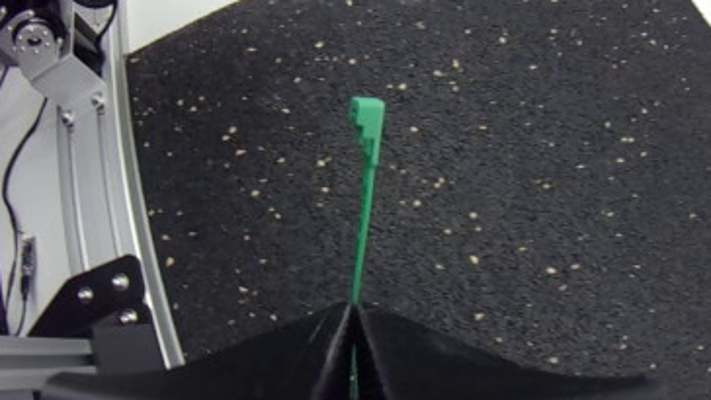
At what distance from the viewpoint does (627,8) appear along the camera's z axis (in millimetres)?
349

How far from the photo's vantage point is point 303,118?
359mm

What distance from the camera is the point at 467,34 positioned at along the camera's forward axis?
0.361m

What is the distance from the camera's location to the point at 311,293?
12.65 inches

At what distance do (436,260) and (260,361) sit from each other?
265 millimetres

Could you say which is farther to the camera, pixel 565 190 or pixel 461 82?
pixel 461 82

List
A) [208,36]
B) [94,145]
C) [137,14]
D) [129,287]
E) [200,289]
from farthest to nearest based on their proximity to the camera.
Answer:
1. [137,14]
2. [208,36]
3. [94,145]
4. [200,289]
5. [129,287]

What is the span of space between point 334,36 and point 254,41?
7.6cm

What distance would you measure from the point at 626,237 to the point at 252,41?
0.364 m

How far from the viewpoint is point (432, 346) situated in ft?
0.234

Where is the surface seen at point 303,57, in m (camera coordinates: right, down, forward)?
(-0.046, -0.125, 0.375)

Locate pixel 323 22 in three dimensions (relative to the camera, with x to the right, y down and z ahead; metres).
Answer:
(-0.030, -0.162, 0.382)

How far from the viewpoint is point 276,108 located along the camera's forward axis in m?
0.364

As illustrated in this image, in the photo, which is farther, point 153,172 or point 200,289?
point 153,172

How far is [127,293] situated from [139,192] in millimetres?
96

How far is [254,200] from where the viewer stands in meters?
0.346

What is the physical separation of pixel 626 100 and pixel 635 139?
0.037 metres

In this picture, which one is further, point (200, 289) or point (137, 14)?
point (137, 14)

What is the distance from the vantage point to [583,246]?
0.303 m

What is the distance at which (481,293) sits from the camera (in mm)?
305

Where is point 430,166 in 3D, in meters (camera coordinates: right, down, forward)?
(0.057, -0.025, 0.334)

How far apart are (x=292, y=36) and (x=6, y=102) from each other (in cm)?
41.1

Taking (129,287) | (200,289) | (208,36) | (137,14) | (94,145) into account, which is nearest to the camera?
(129,287)
